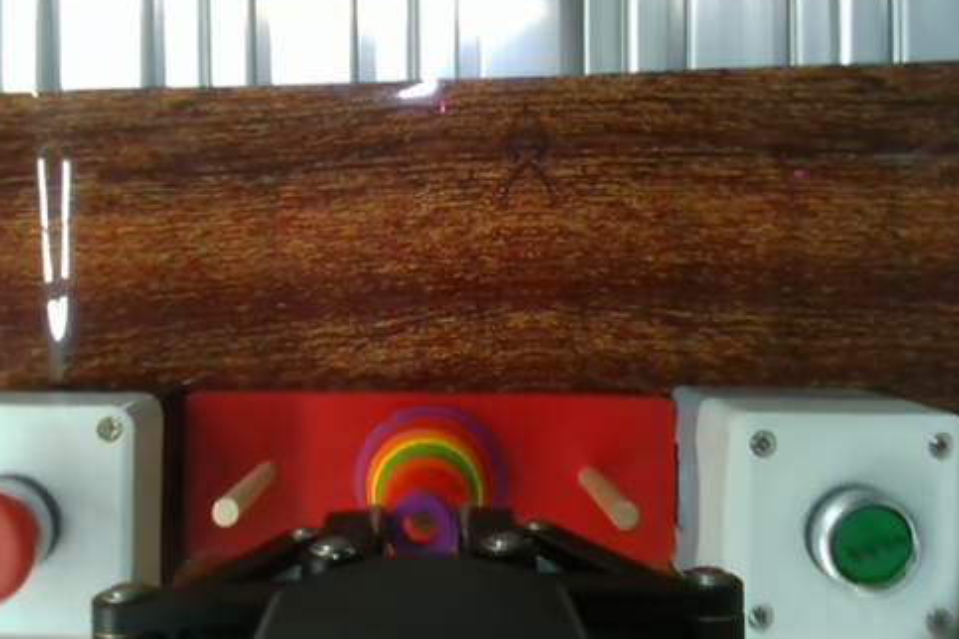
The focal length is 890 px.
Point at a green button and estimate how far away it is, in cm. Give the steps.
Pixel: (872, 542)
Edges: (830, 545), (912, 545)
Span in the image = 912 - 830 = 82 px
True span ≈ 2.2 cm
Distance = focal length · true span / span in the image = 890 · 2.2 / 82 = 23.9 cm
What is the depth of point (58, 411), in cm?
27.2
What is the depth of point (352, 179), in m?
0.340
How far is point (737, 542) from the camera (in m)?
0.267
